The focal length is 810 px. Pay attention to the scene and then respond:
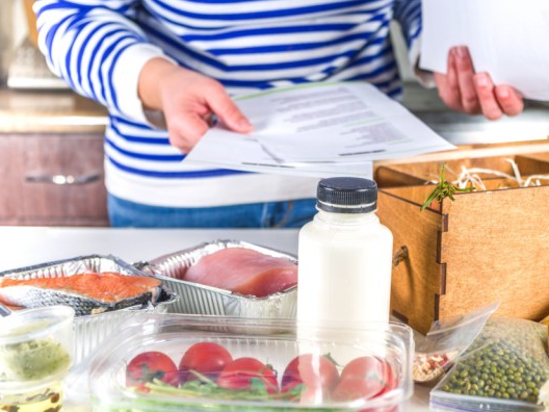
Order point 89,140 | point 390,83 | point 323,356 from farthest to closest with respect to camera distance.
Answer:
point 89,140
point 390,83
point 323,356

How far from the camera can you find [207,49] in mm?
1331

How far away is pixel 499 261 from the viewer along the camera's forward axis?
85 centimetres

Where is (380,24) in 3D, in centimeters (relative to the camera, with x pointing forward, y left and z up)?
(139, -18, 31)

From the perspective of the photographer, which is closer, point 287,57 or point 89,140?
point 287,57

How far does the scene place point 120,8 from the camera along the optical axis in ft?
4.33

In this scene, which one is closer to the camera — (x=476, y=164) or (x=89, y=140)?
(x=476, y=164)

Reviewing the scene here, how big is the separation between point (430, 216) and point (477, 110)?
487mm

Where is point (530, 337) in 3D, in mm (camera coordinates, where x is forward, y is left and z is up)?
(776, -247, -127)

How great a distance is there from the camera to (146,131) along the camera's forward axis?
1.39 meters

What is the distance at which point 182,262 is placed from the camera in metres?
0.97

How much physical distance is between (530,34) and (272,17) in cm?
44

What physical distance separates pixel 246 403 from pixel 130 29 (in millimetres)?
824

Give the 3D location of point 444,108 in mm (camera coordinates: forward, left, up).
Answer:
(2123, -445, 255)

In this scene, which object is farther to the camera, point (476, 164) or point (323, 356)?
point (476, 164)

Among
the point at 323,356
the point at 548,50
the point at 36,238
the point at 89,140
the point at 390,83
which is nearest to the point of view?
the point at 323,356

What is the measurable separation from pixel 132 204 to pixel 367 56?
486 mm

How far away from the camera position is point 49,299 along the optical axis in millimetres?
802

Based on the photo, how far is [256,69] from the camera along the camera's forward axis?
1344 mm

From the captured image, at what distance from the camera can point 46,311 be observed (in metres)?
0.74

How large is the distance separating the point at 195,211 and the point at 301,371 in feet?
2.55

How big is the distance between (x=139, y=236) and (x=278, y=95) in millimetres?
299

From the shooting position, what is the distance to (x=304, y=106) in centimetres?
115
